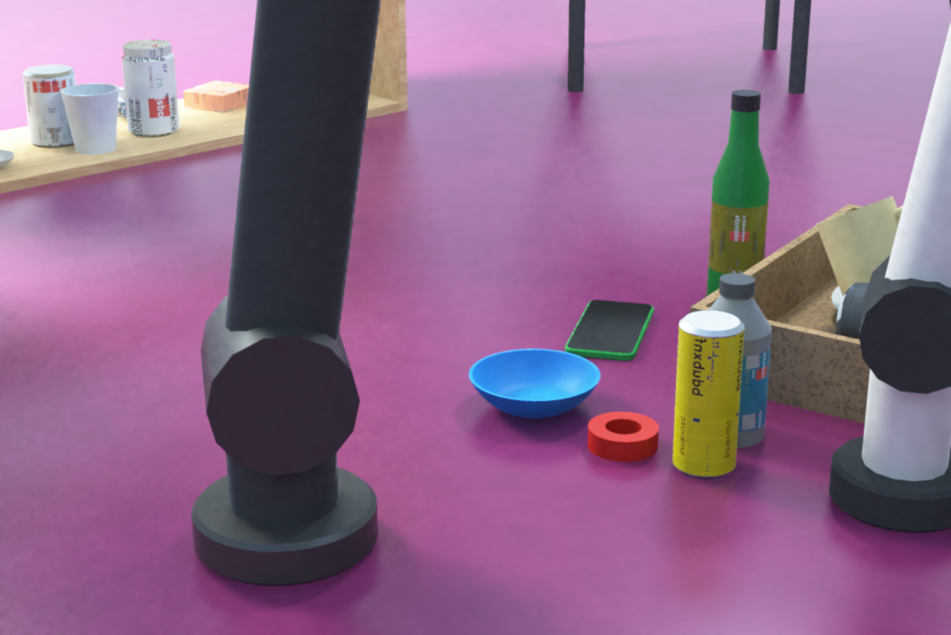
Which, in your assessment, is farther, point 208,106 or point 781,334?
point 208,106

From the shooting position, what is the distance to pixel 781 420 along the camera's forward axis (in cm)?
137.5

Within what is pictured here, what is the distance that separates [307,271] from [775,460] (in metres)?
0.472

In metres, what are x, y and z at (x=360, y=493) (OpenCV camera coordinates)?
(-0.089, 0.136, 1.174)

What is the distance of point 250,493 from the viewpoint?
1.120 meters

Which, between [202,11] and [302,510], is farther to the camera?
[202,11]

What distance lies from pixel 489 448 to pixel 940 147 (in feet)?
1.515

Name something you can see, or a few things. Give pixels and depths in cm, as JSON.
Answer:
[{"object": "can", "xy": [707, 394], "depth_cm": 123.6}]

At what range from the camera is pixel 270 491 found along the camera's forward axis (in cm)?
111.5

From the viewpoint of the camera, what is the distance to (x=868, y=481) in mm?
1188

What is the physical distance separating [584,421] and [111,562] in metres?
0.448

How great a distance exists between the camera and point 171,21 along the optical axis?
3.287m

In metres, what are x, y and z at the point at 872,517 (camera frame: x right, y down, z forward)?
(0.311, 0.156, 1.186)

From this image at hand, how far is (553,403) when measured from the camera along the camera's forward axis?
134.6 centimetres

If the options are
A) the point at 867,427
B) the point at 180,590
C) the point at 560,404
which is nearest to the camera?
the point at 180,590

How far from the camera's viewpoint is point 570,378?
4.695 ft

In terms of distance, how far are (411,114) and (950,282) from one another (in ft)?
4.776

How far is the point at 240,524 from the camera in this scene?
112.9 centimetres
